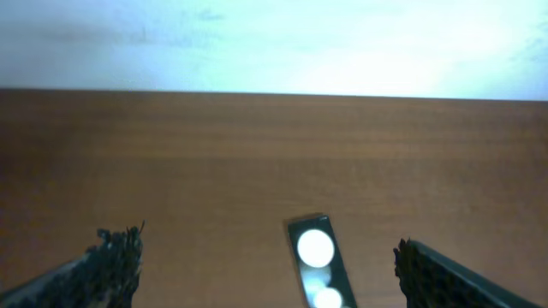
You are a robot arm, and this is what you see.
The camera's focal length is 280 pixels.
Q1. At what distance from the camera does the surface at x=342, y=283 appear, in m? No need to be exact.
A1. The surface at x=342, y=283 sits about 0.41 metres away.

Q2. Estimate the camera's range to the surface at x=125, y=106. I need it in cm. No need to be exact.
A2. Around 53 centimetres.

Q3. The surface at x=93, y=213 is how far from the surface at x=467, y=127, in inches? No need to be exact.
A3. About 28 inches.

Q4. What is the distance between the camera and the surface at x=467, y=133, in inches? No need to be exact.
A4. The depth is 22 inches.

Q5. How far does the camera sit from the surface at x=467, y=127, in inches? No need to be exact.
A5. I'd estimate 22 inches.

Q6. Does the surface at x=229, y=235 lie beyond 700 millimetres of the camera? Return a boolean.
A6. False

